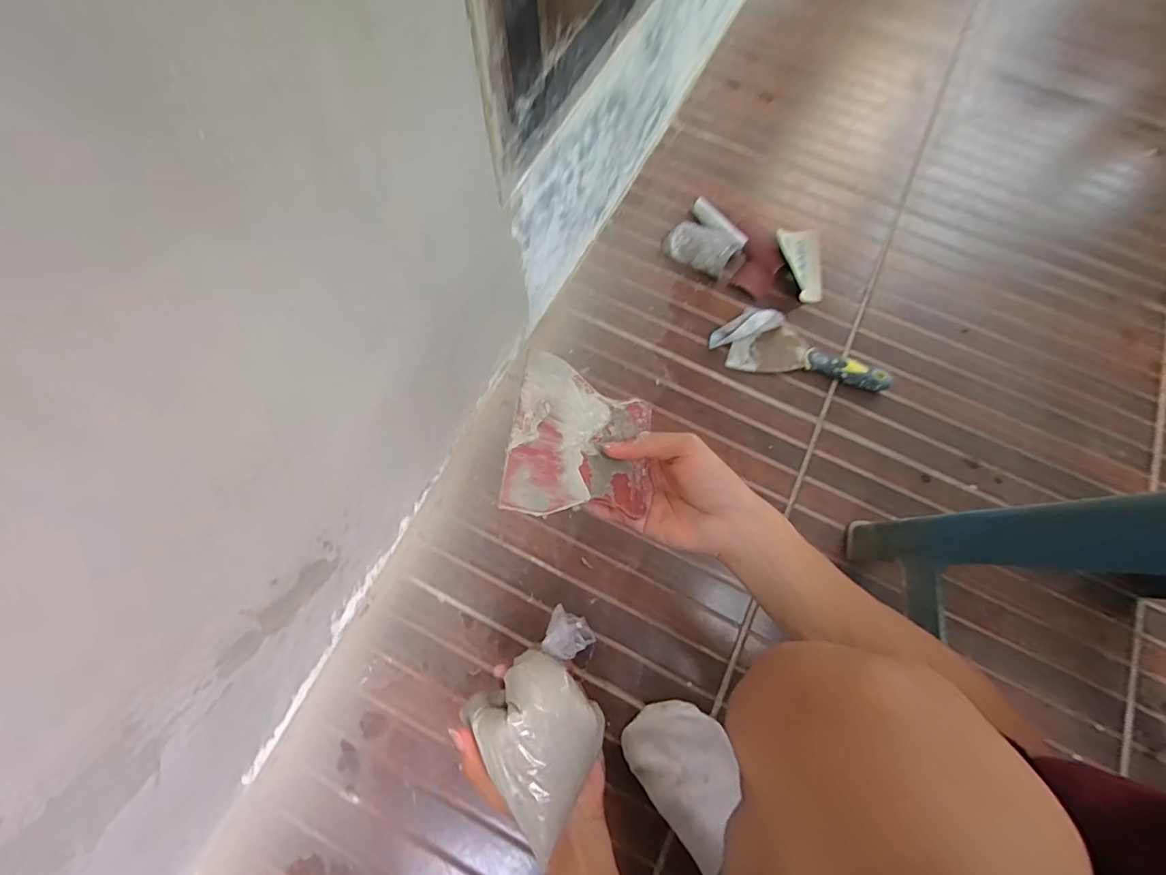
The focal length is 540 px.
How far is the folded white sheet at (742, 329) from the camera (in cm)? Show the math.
Endpoints: (707, 345), (784, 315)
Physical span ~ 10.9 cm
Span in pixels = sqrt((784 - 707)**2 + (345 - 315)**2) = 83 px
Distance = focal length * physical span / span in pixels = 540 * 10.9 / 83 = 70.9 cm
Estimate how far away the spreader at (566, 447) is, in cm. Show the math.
Endpoints: (545, 352), (545, 516)
Physical span ~ 12.0 cm
Span in pixels = 516 - 352 = 164 px
Distance = focal length * physical span / span in pixels = 540 * 12.0 / 164 = 39.5 cm
